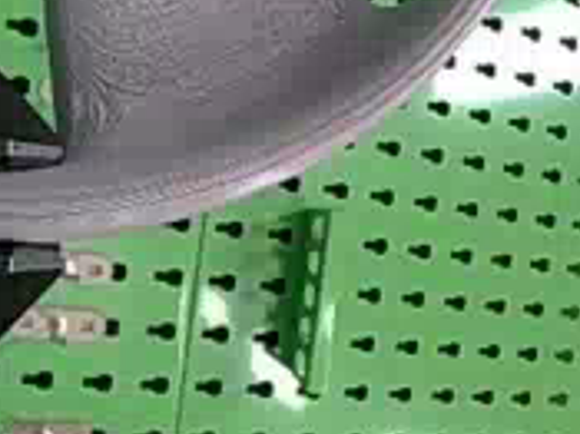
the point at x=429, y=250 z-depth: 0.74 metres
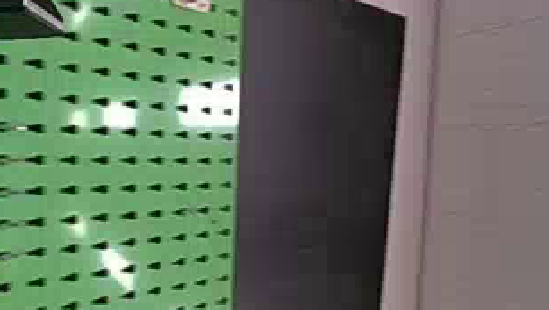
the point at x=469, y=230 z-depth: 1.29 metres
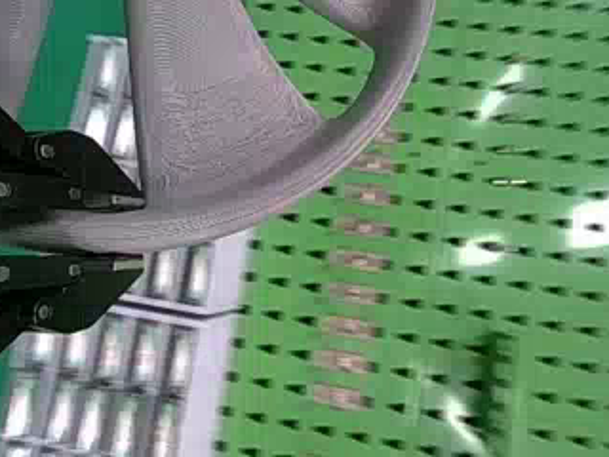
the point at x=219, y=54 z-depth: 0.14 metres
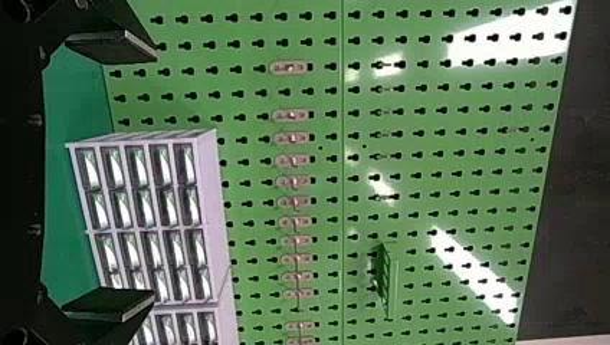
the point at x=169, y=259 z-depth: 0.58 metres
